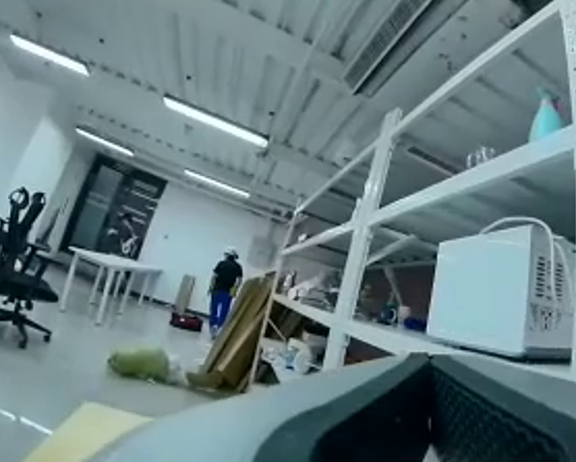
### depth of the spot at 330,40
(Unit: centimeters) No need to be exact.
Around 216cm.

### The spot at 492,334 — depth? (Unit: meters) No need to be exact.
Close to 0.47m.

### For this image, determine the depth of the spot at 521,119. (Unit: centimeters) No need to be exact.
It's about 86cm away.

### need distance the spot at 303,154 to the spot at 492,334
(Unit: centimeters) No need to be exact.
403cm or so.

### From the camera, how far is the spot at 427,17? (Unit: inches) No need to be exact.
About 53in.

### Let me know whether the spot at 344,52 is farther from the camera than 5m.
no

